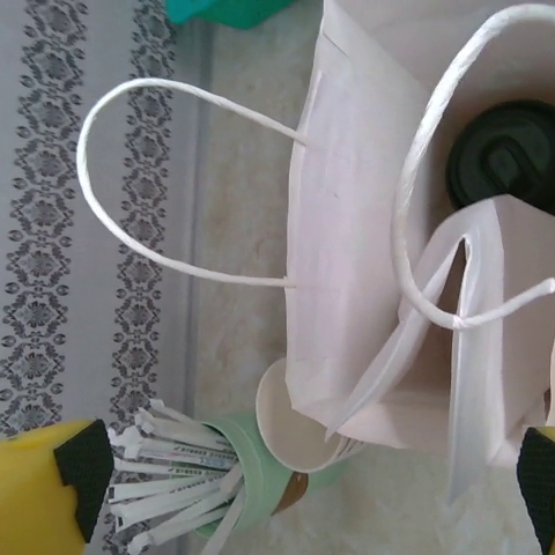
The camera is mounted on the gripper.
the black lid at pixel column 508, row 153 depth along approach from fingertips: 23.2 centimetres
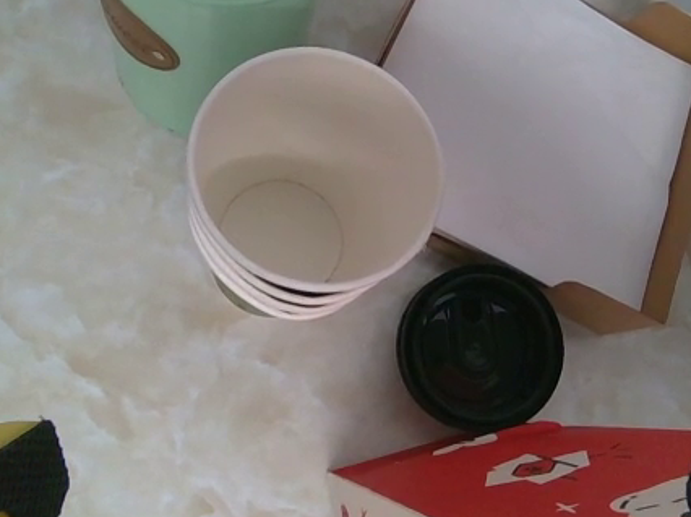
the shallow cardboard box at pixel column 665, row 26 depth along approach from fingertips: 38.0 centimetres
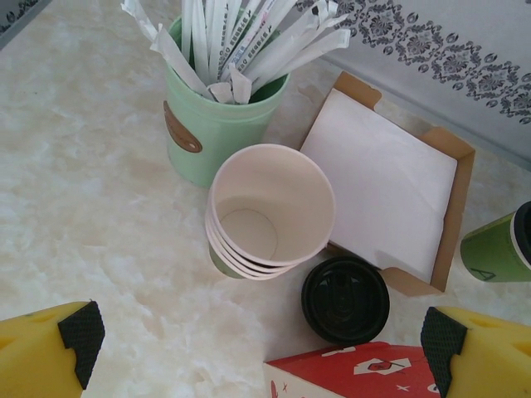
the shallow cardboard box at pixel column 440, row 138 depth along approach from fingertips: 36.2 centimetres
